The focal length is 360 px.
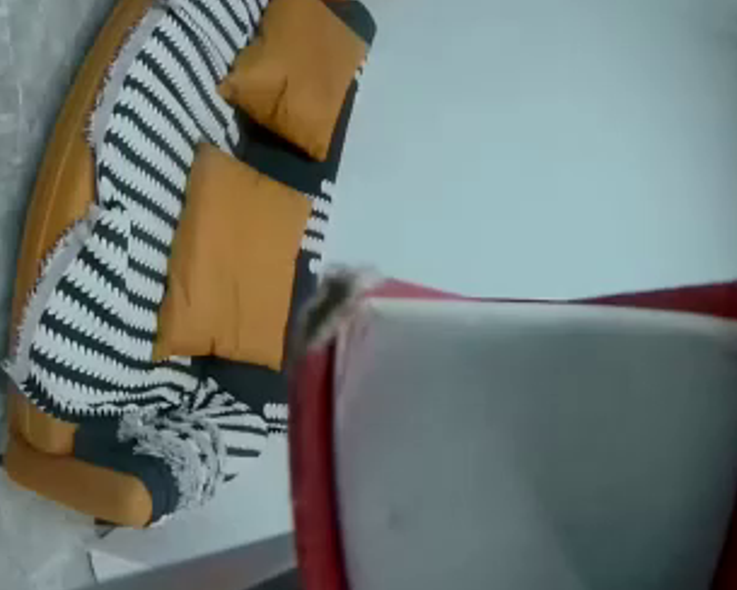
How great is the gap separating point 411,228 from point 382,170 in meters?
0.21

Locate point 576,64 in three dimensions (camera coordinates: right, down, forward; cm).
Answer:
(72.4, -94.7, 115.5)

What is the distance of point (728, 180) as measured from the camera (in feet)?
3.32

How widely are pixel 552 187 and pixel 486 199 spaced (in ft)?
0.79

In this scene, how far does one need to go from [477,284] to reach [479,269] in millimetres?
48

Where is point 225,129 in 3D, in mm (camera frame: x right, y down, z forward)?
(-388, -423, 971)

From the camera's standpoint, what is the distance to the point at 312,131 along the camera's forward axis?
1.06m

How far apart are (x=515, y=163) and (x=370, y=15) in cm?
78.3

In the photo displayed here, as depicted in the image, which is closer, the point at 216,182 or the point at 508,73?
the point at 216,182

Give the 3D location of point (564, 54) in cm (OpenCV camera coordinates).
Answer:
(67.5, -98.3, 116.5)

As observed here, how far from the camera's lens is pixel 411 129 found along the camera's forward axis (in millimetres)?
1195

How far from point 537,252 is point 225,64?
3.387 ft

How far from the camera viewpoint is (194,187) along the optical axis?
33.17 inches

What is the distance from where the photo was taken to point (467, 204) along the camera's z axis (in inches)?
45.05

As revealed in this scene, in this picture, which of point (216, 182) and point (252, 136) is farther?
point (252, 136)

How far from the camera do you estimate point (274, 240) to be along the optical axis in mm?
980

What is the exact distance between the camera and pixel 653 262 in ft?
3.39

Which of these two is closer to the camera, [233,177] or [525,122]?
[233,177]

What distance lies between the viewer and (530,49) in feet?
3.89

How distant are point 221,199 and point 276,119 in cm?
30.2

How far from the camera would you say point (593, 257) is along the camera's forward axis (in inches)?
42.03
